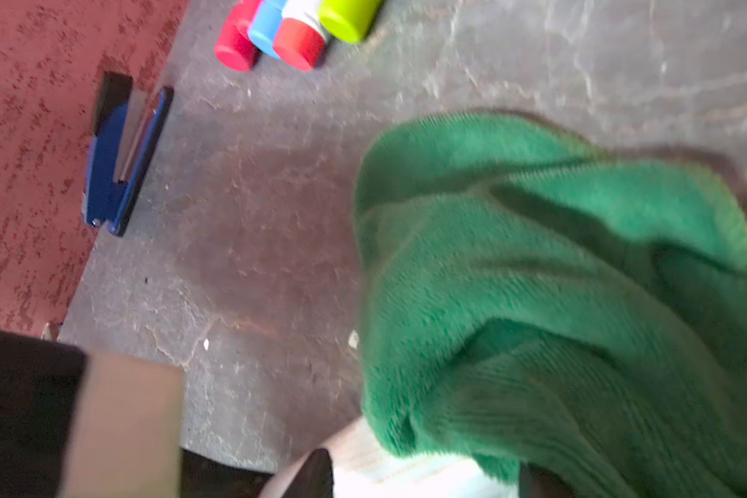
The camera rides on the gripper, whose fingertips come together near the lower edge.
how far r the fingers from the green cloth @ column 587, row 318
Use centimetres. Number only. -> 5.2
